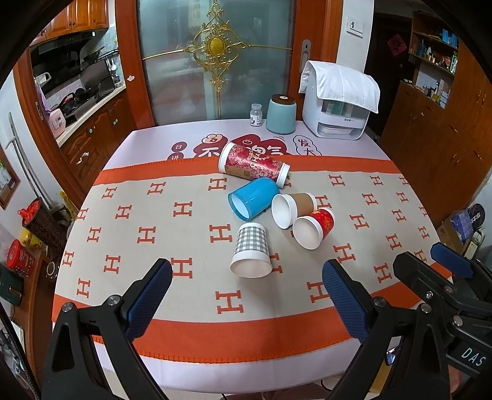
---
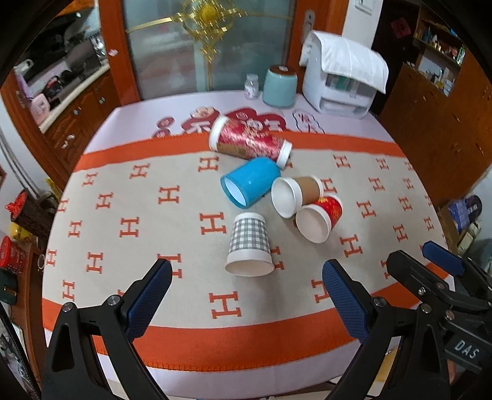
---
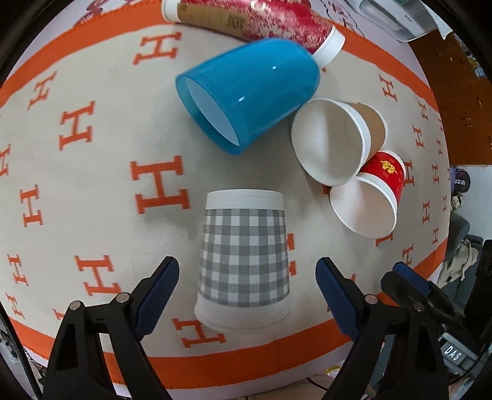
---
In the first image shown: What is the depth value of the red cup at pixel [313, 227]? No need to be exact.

Looks like 354 millimetres.

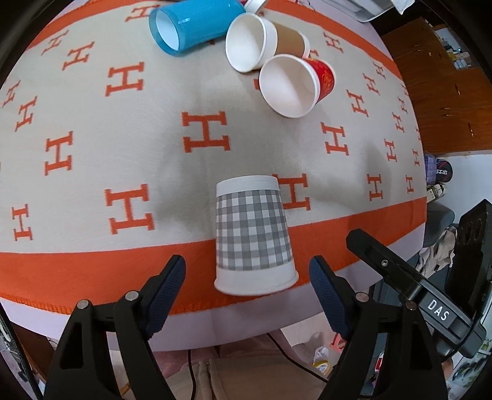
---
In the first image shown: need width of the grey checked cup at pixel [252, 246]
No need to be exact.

Around 60 millimetres across.

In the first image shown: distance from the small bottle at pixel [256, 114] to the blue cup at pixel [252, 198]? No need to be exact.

Somewhere around 453 millimetres.

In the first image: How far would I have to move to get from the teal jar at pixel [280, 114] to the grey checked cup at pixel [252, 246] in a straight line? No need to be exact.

Around 517 millimetres.

